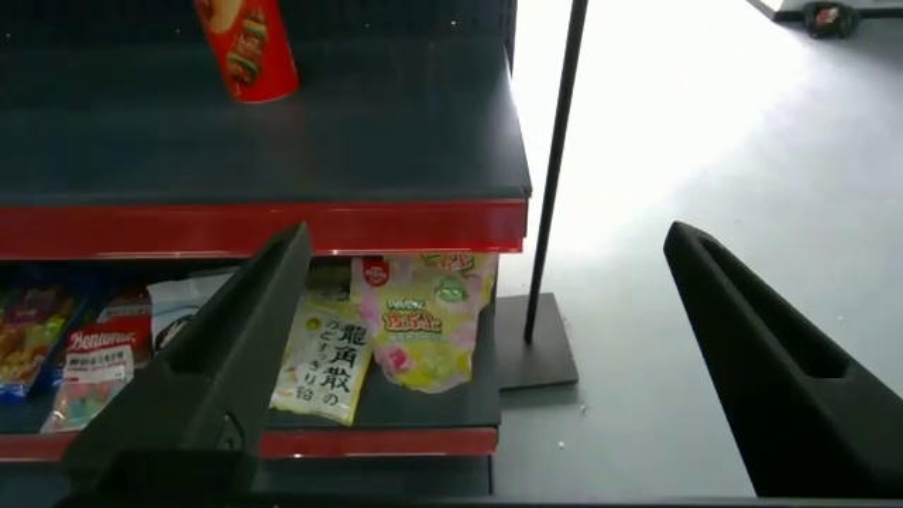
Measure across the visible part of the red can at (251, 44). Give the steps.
Actual span: about 6.2 cm
Edge pixels: (216, 55), (285, 35)
Span in pixels = sqrt((285 - 216)^2 + (55 - 35)^2) = 72 px
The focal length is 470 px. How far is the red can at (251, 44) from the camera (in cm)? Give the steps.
Distance from the camera = focal length * actual span / span in pixels = 470 * 6.2 / 72 = 40.5 cm
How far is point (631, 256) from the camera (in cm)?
153.0
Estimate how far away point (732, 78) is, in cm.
218.0
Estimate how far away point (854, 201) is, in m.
1.633
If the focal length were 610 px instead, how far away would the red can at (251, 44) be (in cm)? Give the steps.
Distance from the camera = focal length * actual span / span in pixels = 610 * 6.2 / 72 = 52.5 cm
